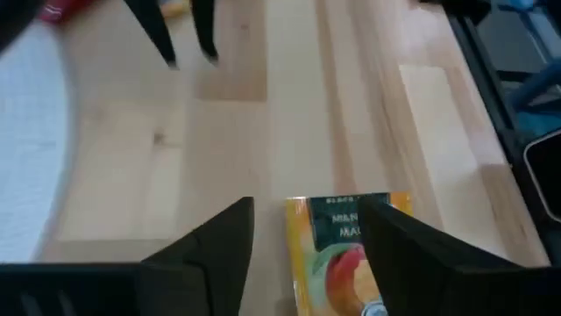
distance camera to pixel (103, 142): 0.142 m
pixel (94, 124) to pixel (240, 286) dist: 0.117 m
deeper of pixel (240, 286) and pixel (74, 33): pixel (74, 33)
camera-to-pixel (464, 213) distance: 0.159 m
